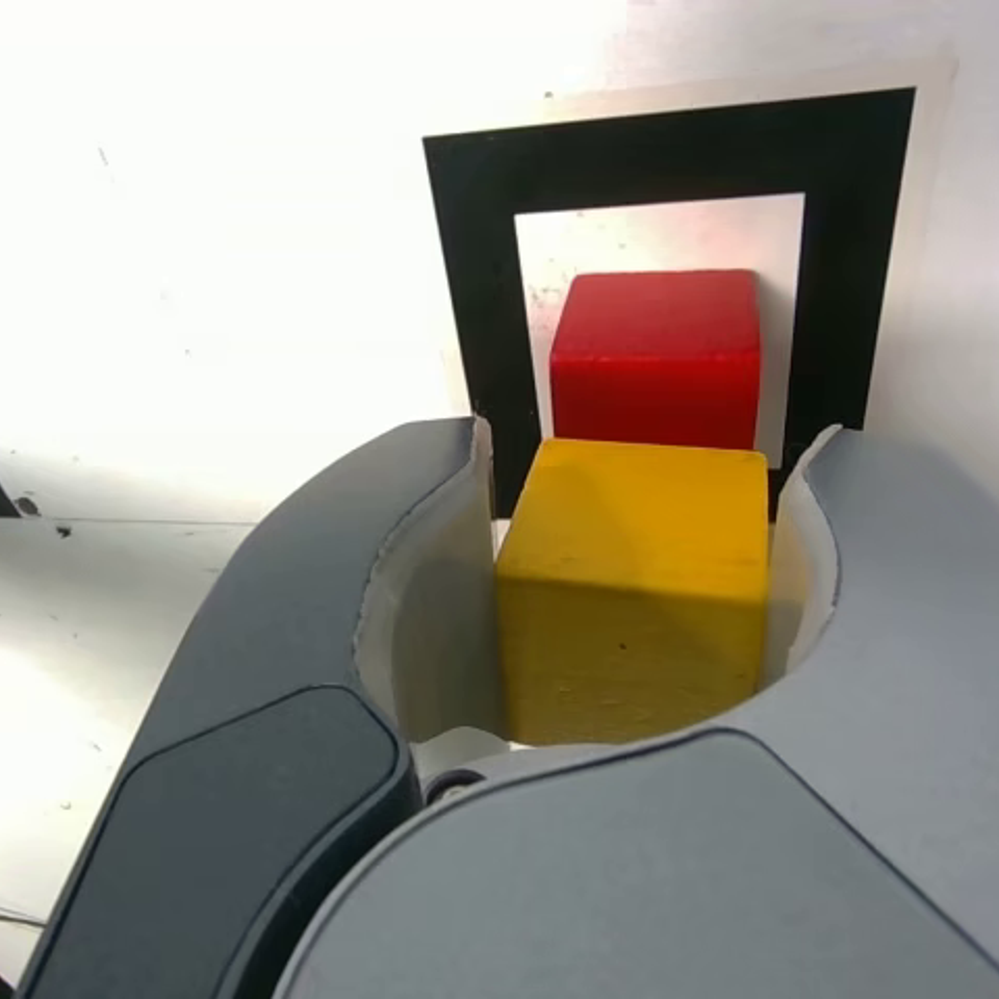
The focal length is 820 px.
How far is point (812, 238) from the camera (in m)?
0.172
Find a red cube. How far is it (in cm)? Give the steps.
Position in the image: (658, 359)
Opposite edges: (550, 359), (762, 359)
Size in the image = 762 - 550 = 212 px
Real size ~ 4.0 cm
Distance from the camera = focal length * real size / size in the image = 820 * 4.0 / 212 = 15.5 cm
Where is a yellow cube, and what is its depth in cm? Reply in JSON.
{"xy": [633, 587], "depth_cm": 11.1}
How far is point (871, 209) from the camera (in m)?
0.166
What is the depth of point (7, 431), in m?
0.257
